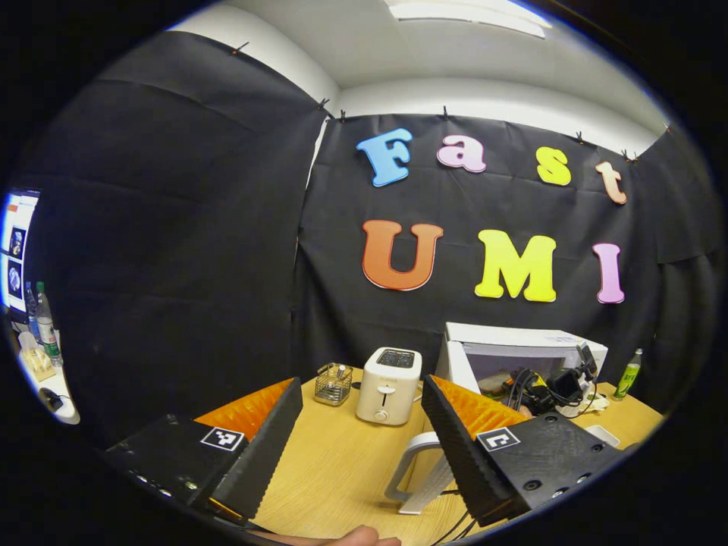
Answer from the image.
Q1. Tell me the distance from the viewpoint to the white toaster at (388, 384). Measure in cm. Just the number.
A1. 42.6

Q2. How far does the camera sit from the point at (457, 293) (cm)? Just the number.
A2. 84.3

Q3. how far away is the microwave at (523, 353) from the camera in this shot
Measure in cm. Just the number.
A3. 36.9

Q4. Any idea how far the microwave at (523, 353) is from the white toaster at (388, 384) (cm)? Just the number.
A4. 27.5

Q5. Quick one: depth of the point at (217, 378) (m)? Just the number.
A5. 0.661

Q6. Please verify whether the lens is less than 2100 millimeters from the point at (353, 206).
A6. Yep

